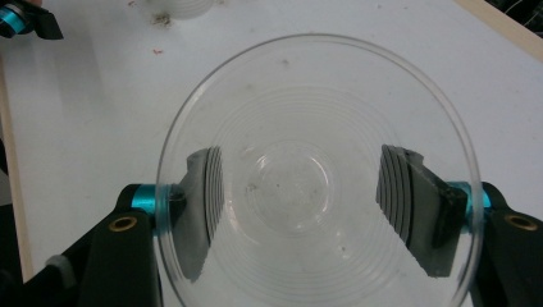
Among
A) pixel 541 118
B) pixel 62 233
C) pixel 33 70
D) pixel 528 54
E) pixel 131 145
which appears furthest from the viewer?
pixel 528 54

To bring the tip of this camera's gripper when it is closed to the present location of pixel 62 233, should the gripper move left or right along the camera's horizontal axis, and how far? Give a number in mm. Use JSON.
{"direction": "left", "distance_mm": 165}

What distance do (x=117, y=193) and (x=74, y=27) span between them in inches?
8.86

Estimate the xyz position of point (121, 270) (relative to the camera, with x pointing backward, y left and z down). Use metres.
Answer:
(-0.056, 0.030, 0.024)

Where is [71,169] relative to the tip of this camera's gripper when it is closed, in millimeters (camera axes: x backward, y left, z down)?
(-119, 176, 7)

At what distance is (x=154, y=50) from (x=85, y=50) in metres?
0.075

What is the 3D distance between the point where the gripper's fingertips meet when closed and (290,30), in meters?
0.254

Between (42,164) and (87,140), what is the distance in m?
0.039

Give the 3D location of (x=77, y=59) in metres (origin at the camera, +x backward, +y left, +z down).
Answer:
(-0.292, 0.205, -0.099)

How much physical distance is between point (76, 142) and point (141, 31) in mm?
149

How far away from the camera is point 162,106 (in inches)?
10.36

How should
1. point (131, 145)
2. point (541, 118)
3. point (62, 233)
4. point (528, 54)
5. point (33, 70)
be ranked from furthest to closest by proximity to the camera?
point (528, 54) → point (33, 70) → point (541, 118) → point (131, 145) → point (62, 233)

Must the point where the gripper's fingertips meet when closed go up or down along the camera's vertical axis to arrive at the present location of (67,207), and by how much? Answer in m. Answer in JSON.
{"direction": "down", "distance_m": 0.036}

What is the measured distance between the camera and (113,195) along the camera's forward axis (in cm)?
22.0

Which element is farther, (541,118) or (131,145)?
(541,118)

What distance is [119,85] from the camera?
0.276m

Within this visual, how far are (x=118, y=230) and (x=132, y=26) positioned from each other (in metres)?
0.324

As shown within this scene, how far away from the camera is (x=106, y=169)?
23.2 cm

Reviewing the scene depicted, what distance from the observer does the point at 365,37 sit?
1.034ft

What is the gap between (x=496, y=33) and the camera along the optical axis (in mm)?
321

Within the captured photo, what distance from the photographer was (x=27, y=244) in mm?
202

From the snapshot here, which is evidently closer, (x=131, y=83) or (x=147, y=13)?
(x=131, y=83)

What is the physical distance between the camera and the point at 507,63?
0.298 m

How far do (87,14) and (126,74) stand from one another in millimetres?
118

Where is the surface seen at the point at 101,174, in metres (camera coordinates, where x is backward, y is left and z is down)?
(-0.229, 0.140, 0.018)

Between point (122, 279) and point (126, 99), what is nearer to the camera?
point (122, 279)

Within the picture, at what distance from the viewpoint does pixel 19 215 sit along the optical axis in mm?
213
